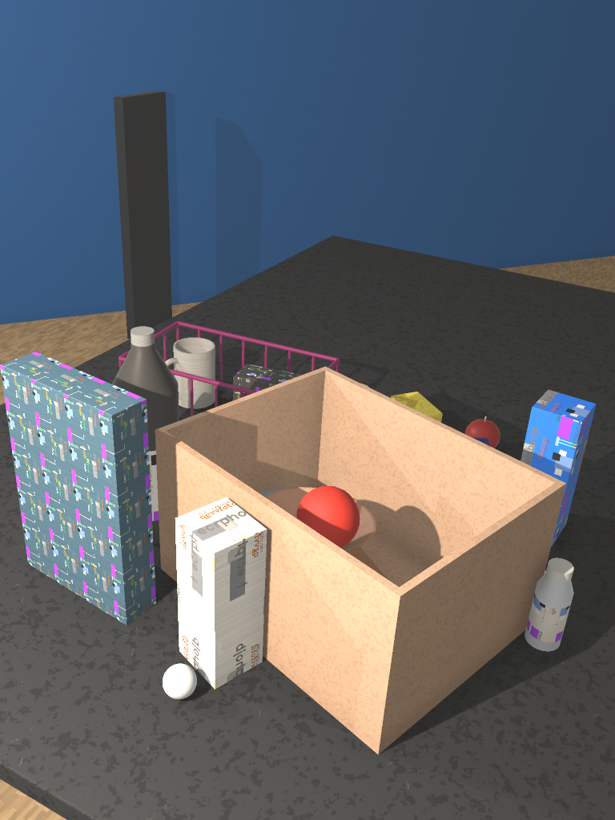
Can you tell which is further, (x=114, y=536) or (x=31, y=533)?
(x=31, y=533)

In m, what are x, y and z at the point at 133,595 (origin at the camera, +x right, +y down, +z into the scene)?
(-0.216, 0.230, 1.003)

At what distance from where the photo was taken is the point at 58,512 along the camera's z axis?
3.303 ft

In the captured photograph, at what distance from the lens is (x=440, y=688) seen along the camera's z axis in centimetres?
91.5

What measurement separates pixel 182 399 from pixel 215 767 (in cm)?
79.0

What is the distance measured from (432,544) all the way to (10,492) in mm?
646

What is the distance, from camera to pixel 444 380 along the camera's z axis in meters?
1.678

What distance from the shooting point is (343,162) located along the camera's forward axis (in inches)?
151.78

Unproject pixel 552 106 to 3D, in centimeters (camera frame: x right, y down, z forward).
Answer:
(127.5, -158.4, 421.7)

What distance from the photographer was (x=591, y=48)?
4.158 m

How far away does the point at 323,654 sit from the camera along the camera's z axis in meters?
0.882

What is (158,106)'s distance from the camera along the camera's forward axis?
3.157 m

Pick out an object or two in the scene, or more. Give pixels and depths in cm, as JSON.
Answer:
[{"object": "ball", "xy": [179, 681], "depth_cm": 89.5}, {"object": "mug", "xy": [196, 367], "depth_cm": 147.6}]

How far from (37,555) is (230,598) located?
0.341 m

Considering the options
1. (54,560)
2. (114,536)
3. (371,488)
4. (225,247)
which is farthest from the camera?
(225,247)

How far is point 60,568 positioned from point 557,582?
62.8 centimetres

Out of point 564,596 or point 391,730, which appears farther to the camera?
point 564,596

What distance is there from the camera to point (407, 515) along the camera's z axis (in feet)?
3.768
